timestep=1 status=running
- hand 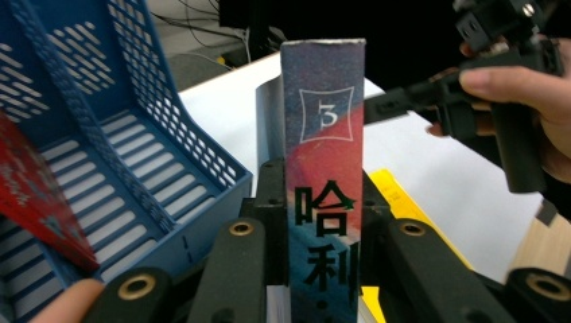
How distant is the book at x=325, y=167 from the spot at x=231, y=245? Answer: Roughly 2.8 cm in a straight line.
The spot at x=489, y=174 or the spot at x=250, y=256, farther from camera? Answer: That's the spot at x=489, y=174.
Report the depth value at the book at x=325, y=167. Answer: Depth: 7.0 cm.
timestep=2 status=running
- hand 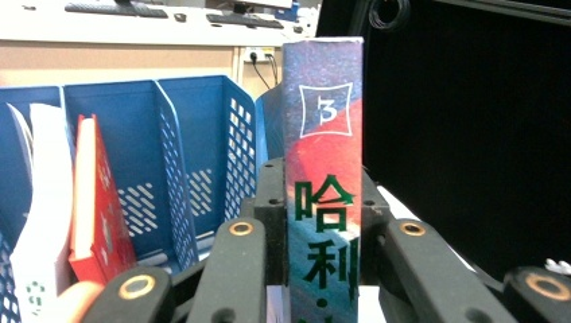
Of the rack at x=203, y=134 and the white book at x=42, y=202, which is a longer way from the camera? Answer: Looks like the rack.
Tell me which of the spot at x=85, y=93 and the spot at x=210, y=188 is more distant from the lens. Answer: The more distant is the spot at x=210, y=188.
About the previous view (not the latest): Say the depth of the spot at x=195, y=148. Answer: 35.5 cm.
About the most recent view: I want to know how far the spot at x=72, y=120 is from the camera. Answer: Roughly 27.2 cm from the viewpoint.
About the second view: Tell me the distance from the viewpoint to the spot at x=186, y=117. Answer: Close to 35.3 cm.
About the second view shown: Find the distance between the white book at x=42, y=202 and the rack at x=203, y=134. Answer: My estimate is 22.2 cm.
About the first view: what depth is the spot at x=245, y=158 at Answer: I'd say 41.0 cm.
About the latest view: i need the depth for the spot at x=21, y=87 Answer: Close to 25.3 cm.
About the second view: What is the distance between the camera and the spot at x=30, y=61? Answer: Somewhere near 114.4 cm.
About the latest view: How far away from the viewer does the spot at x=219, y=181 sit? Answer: Its depth is about 43.6 cm.
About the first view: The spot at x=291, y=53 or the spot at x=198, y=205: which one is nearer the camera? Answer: the spot at x=291, y=53
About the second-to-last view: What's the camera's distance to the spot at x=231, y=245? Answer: About 6.7 cm from the camera.
